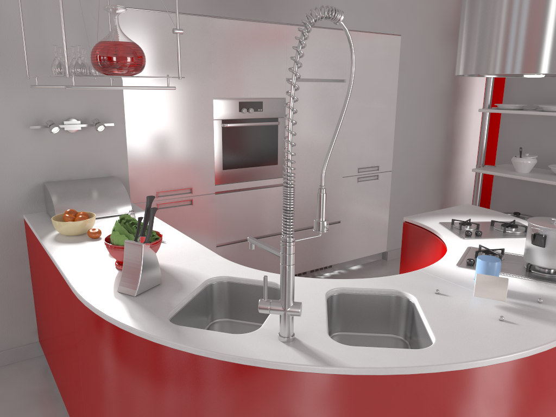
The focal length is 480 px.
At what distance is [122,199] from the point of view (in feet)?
8.98

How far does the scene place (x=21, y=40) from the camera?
2.54 metres

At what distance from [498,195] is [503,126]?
0.65m

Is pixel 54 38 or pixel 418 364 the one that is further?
pixel 54 38

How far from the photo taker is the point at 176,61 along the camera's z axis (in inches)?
120

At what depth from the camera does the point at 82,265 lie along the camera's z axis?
197 cm

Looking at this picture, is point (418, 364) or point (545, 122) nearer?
point (418, 364)

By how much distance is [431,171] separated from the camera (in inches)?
185

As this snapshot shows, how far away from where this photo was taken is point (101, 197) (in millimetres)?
2688

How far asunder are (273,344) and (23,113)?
2.06 metres

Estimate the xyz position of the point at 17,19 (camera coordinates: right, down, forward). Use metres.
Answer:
(-1.36, -0.99, 2.51)

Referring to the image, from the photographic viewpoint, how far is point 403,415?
1302 mm

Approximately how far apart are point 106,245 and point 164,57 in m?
1.55

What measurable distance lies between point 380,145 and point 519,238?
6.61ft

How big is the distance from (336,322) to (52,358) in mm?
1587

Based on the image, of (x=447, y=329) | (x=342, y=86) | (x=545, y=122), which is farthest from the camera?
(x=545, y=122)

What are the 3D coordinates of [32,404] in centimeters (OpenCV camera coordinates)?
(-126, 101, 247)

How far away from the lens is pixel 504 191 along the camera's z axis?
458cm

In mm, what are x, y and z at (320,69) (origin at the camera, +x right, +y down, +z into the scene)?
(327, -1063, 3691)

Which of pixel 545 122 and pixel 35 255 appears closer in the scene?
pixel 35 255

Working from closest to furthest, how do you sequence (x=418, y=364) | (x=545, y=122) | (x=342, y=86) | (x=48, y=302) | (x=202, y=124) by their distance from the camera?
(x=418, y=364)
(x=48, y=302)
(x=202, y=124)
(x=342, y=86)
(x=545, y=122)

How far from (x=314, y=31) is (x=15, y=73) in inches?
80.7

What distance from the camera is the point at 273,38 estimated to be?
3.40 meters
